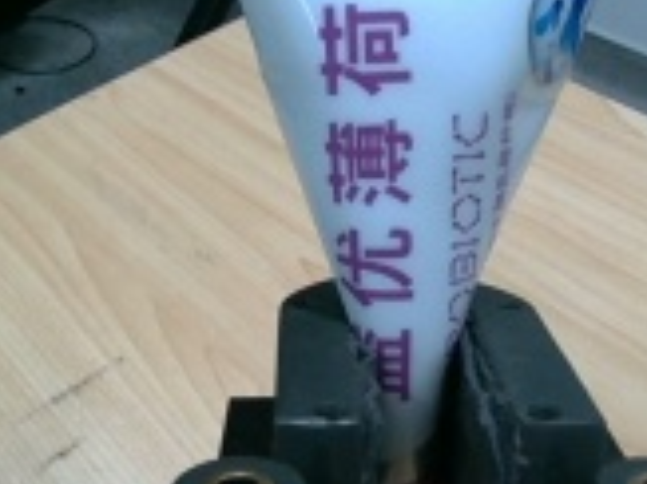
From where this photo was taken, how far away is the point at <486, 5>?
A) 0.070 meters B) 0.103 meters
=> A) 0.070 meters
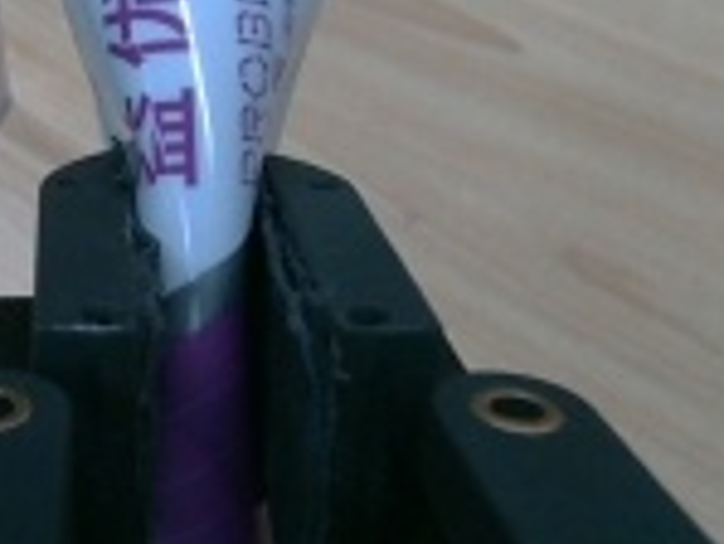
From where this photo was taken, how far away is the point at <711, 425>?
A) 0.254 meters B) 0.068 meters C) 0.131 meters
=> A) 0.254 meters
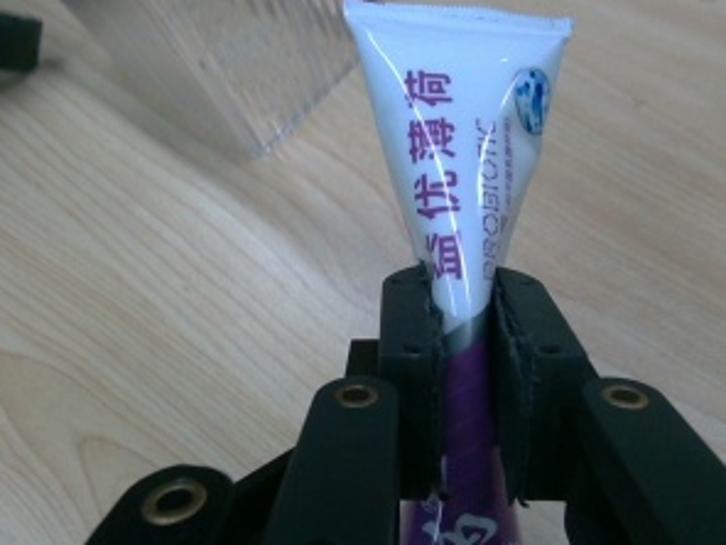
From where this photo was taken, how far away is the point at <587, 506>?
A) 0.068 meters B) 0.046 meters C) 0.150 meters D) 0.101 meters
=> A) 0.068 meters
